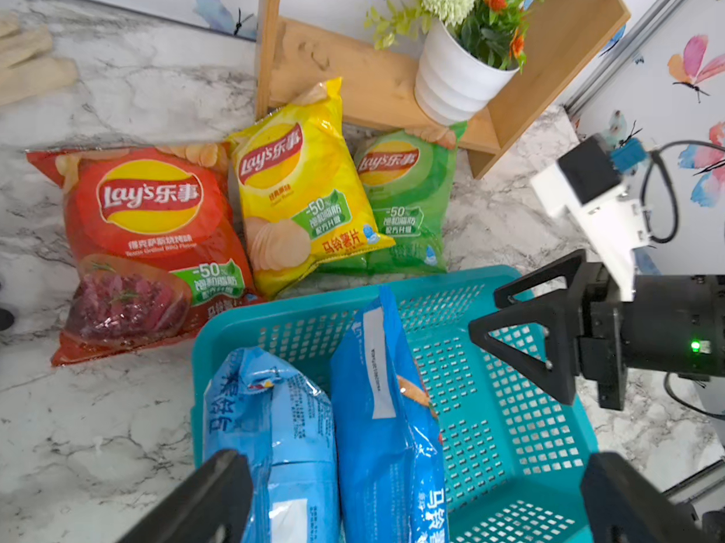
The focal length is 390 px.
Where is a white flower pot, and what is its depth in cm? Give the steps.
Location: (458, 83)
Endpoints: (419, 61), (488, 101)
Span in the image = √((488 − 419)² + (101 − 61)²) = 80 px
Actual span ≈ 10.4 cm
Depth = focal length × actual span ÷ span in the image = 390 × 10.4 ÷ 80 = 50.7 cm
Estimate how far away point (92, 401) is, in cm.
33.4
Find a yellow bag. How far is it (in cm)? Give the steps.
Location: (307, 209)
Endpoints: (275, 112), (324, 262)
Span in the image = √((324 − 275)² + (262 − 112)²) = 158 px
Actual span ≈ 17.0 cm
Depth = focal length × actual span ÷ span in the image = 390 × 17.0 ÷ 158 = 42.0 cm
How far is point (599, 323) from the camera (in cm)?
22.5
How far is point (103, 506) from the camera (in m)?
0.31
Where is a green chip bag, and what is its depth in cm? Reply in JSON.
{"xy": [404, 165], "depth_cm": 46.0}
